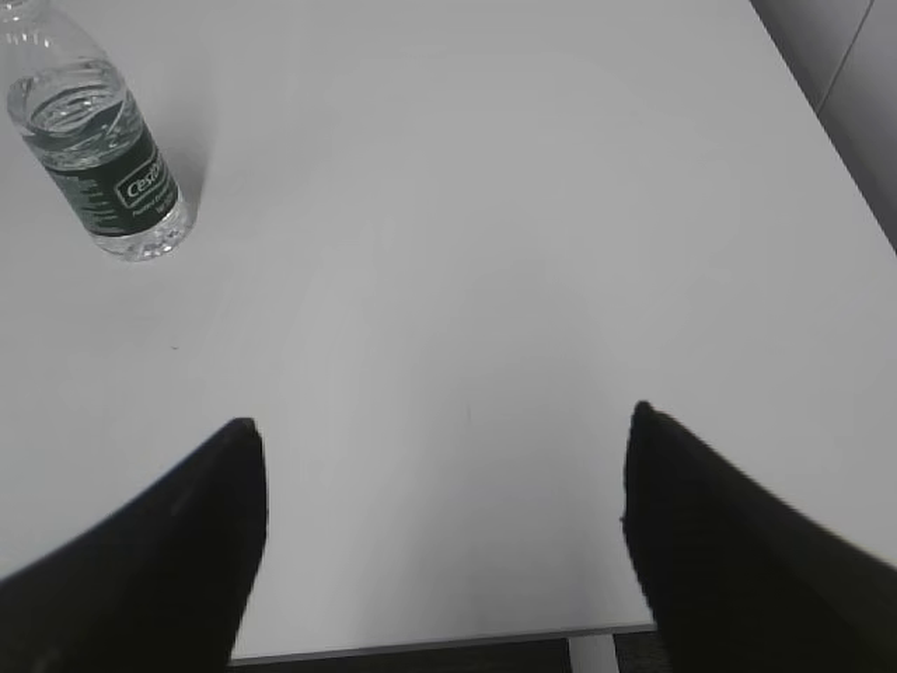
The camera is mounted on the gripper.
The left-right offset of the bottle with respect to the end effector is 0.177 meters to the left.
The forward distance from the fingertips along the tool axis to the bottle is 0.271 meters.
